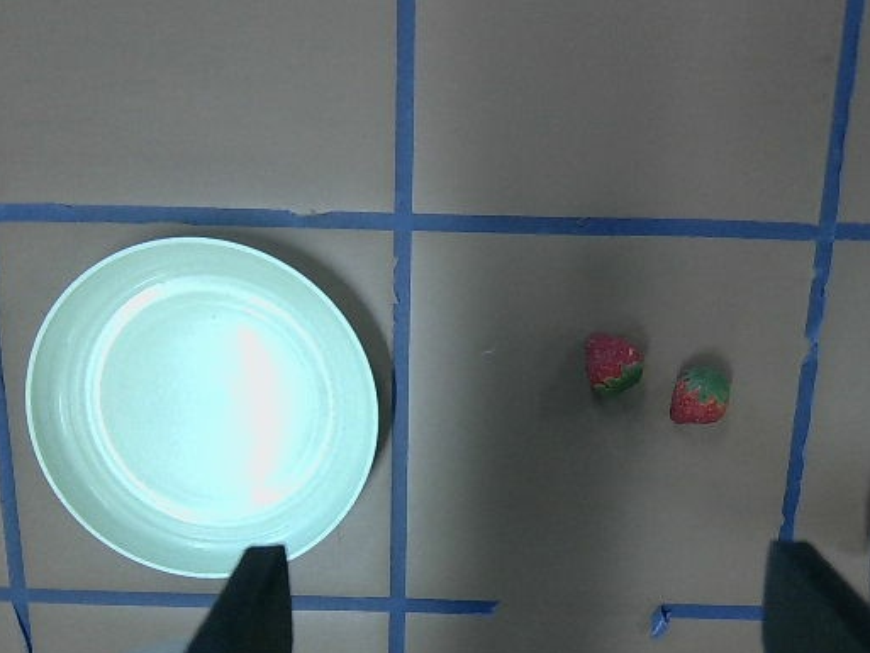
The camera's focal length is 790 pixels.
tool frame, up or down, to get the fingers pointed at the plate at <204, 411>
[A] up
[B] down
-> [B] down
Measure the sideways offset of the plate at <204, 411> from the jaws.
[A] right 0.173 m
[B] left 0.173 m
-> [B] left 0.173 m
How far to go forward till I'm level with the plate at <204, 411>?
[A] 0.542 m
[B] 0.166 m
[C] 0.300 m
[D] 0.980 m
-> [C] 0.300 m
